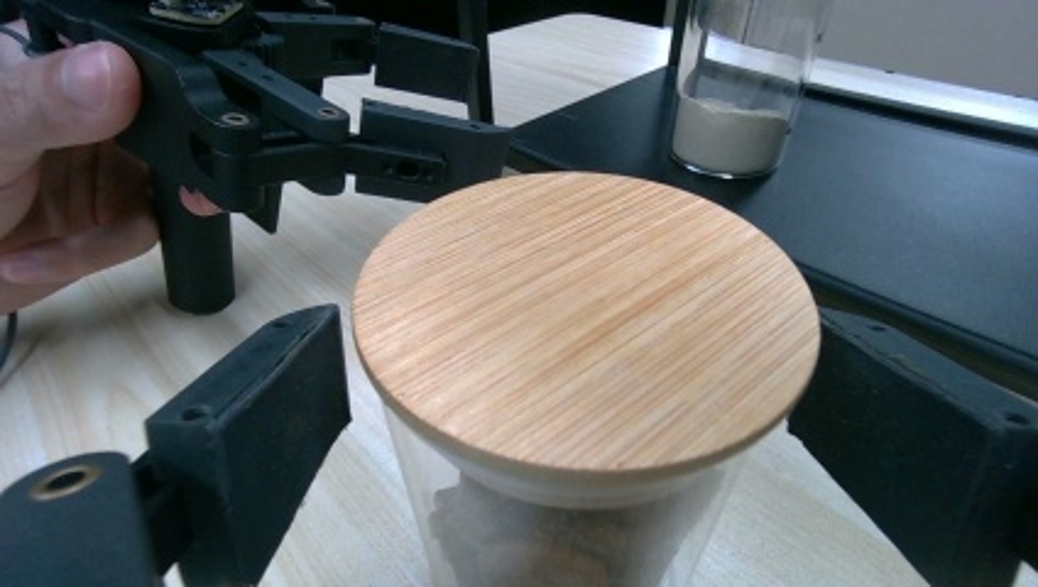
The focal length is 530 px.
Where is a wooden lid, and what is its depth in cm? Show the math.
Location: (586, 316)
Opposite edges: (356, 330), (818, 330)
Size in the image = 818 - 356 = 462 px
Physical size ≈ 6.2 cm
Distance from the camera = focal length * physical size / size in the image = 530 * 6.2 / 462 = 7.1 cm
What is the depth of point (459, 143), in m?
0.139
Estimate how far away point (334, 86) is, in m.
0.406
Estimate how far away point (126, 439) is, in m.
0.162
